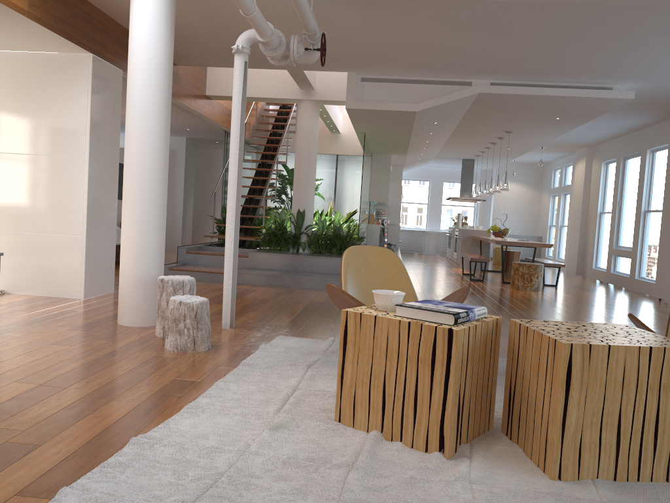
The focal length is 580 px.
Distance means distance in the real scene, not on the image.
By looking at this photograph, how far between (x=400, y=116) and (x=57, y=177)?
415 cm

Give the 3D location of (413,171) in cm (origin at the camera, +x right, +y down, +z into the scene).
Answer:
(230, -232, 1694)

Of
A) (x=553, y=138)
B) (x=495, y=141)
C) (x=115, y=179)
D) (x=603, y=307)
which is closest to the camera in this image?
(x=115, y=179)

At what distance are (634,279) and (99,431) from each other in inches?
372

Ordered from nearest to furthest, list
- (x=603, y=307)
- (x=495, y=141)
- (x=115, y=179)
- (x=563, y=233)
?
(x=115, y=179)
(x=603, y=307)
(x=495, y=141)
(x=563, y=233)

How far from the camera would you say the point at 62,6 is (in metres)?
4.81

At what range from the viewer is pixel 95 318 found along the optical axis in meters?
4.60

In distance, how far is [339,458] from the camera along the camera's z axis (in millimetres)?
2214

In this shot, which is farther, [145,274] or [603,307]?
[603,307]

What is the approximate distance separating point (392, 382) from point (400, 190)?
12.3m

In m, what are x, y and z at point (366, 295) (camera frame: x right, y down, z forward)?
(0.21, 0.29, 3.84)

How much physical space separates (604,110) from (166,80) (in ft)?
19.0

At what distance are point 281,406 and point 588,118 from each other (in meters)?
7.15

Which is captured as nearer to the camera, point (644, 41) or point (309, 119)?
point (644, 41)

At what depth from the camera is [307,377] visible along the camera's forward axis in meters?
3.24

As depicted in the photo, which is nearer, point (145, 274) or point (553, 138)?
point (145, 274)

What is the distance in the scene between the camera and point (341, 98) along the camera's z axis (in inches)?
327

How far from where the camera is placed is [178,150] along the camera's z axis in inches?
468

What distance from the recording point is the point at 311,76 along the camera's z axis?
310 inches

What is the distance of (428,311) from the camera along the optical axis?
238 centimetres

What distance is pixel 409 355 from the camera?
2.36m

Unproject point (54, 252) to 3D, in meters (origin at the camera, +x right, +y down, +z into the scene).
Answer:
(-2.64, 0.01, 5.47)

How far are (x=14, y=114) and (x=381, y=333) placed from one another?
15.3 ft
